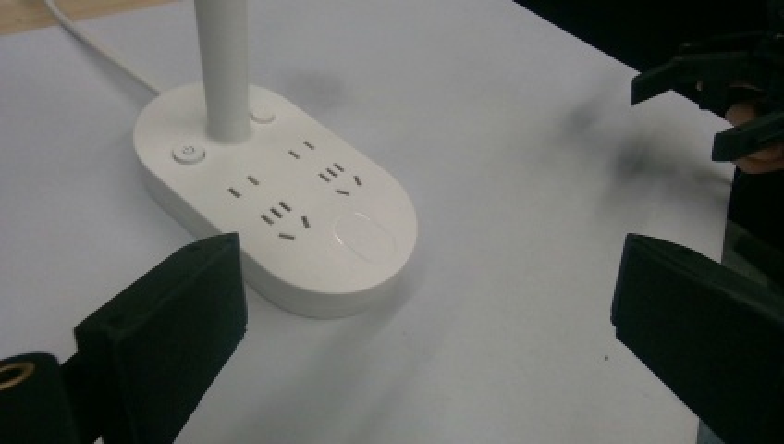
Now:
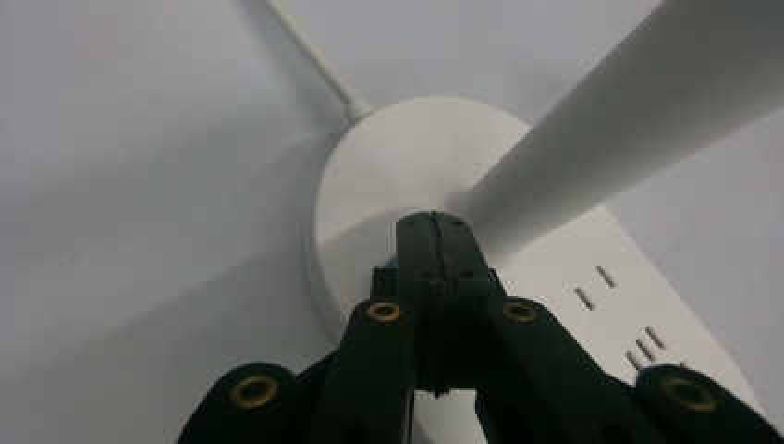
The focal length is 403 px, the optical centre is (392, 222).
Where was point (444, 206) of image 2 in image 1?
[207, 124]
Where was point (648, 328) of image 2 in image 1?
[336, 164]
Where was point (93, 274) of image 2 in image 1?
[13, 195]
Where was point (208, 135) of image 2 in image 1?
[79, 128]
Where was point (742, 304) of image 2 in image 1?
[444, 171]
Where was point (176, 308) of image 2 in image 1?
[66, 204]
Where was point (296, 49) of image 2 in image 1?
[133, 82]
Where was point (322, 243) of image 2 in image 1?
[137, 145]
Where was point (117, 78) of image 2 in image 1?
[18, 108]
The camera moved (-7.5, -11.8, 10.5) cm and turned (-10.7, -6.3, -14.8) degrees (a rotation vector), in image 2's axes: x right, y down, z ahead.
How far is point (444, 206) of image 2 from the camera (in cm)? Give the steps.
In image 1: (207, 124)
Lens distortion: small
Without the rotation = (207, 124) rotated by (10.7, 6.3, 14.8) degrees = (288, 5)
Parallax in y = 5 - 206 = -201 px
Pixels from centre = 5 - 222 = -217 px
Depth = (focal length * move down - pixels from centre * move ahead) / parallax = (403 * (-11.8) - (-217) * 10.5) / (-201) = (-4755.4 - (-2278.5)) / (-201) = -2476.9 / (-201) = 12.3 cm
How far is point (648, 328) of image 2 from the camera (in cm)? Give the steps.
In image 1: (336, 164)
Lens distortion: small
Without the rotation = (336, 164) rotated by (10.7, 6.3, 14.8) degrees = (406, 78)
Parallax in y = 78 - 328 = -250 px
Pixels from centre = 78 - 222 = -144 px
Depth = (focal length * move down - pixels from centre * move ahead) / parallax = (403 * (-11.8) - (-144) * 10.5) / (-250) = (-4755.4 - (-1512)) / (-250) = -3243.4 / (-250) = 13.0 cm
